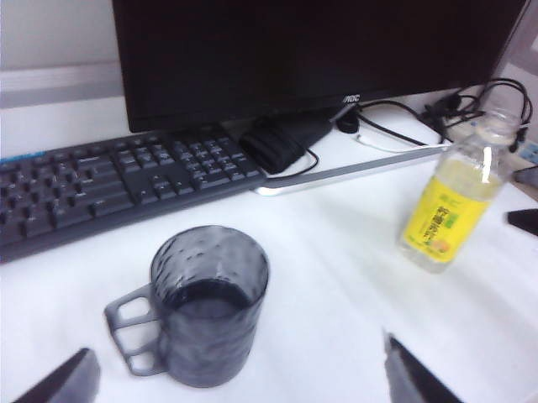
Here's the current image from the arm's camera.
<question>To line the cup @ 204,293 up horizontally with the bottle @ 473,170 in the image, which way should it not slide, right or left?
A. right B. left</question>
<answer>B. left</answer>
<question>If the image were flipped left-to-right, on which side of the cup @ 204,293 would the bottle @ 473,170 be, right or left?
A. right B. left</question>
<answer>B. left</answer>
